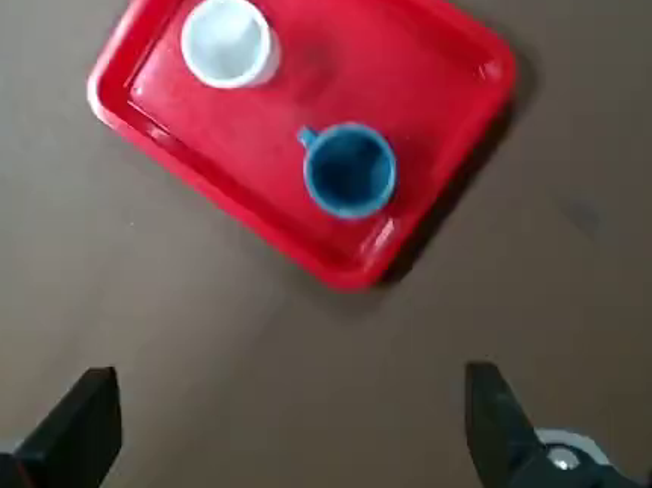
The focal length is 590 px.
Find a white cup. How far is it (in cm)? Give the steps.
Location: (226, 46)
Edges: (185, 20), (276, 68)
Span in the image = sqrt((276 - 185)**2 + (68 - 20)**2) = 103 px
Actual span ~ 9.0 cm
Depth = focal length * actual span / span in the image = 590 * 9.0 / 103 = 51.6 cm
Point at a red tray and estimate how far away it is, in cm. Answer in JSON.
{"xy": [441, 47], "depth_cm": 53.4}
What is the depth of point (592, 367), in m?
0.531
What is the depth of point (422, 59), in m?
0.538
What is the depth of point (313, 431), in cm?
57.5
